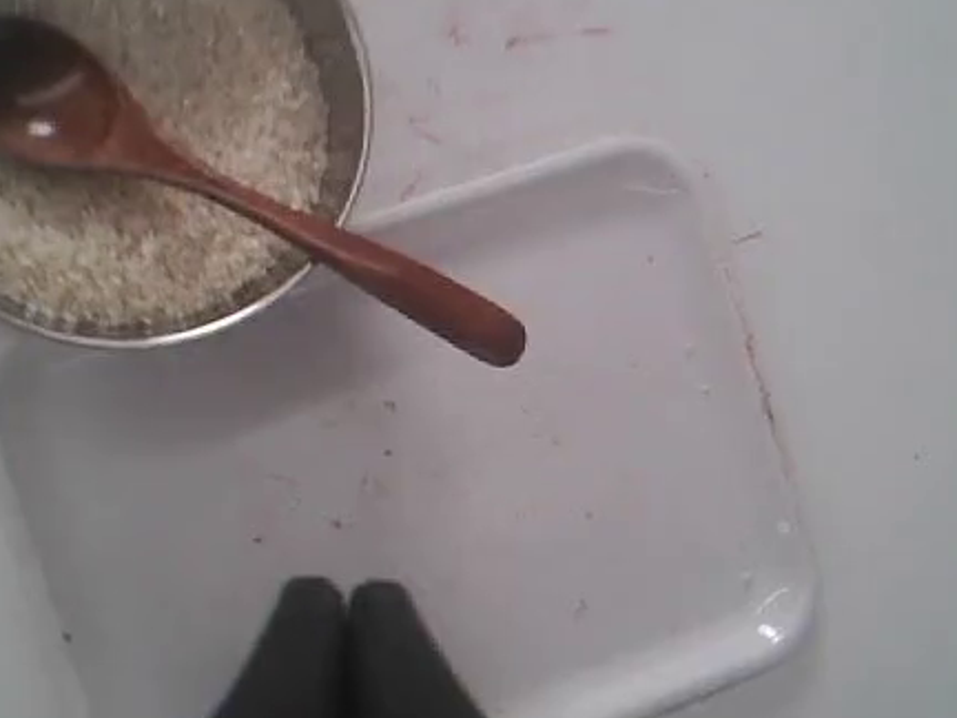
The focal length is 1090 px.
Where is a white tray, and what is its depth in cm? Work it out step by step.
Location: (583, 513)
Endpoints: (64, 617), (760, 385)
Apparent size = √((760 - 64)² + (617 - 385)²) = 734 px
True size ≈ 26.1 cm
Distance = focal length · true size / apparent size = 1090 · 26.1 / 734 = 38.8 cm
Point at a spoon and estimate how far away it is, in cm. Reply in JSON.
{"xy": [23, 85], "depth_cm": 31.5}
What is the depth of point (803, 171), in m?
0.413
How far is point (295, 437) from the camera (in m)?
0.371
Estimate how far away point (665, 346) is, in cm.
39.8
